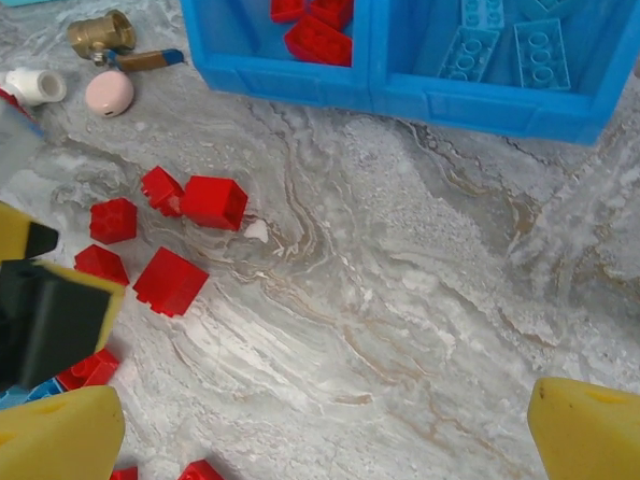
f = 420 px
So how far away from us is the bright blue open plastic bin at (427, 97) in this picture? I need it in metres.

0.288 metres.

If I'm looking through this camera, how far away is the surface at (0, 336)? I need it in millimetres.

189 millimetres.

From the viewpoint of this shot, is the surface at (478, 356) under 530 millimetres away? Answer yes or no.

Yes.

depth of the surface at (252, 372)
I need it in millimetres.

301 millimetres.

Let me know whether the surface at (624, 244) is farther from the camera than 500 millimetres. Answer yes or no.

No.

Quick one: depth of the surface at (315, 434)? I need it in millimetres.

277 millimetres.

